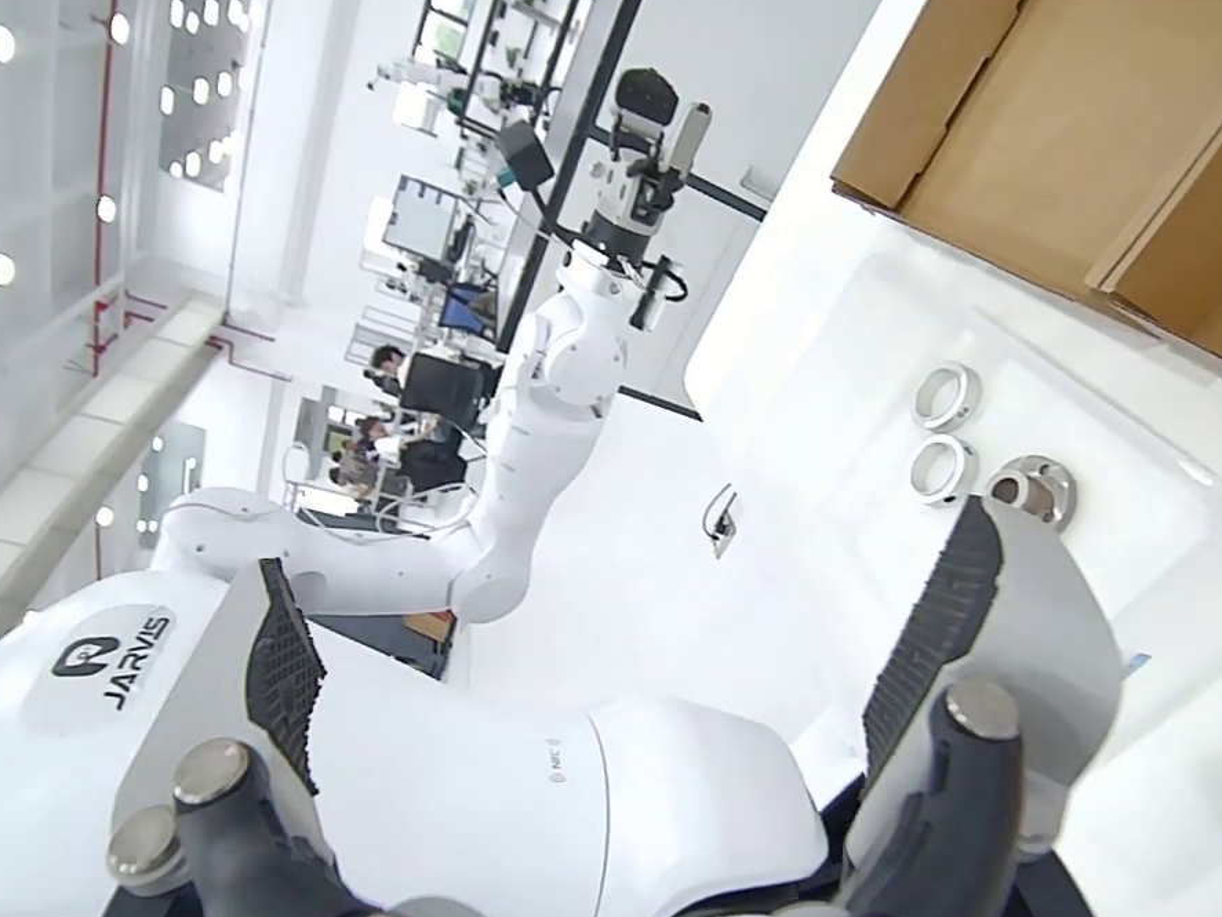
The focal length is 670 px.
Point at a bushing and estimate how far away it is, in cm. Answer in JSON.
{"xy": [1030, 488], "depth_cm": 36.5}
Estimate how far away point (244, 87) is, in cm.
572.7
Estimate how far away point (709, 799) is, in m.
0.49
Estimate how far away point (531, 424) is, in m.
0.66
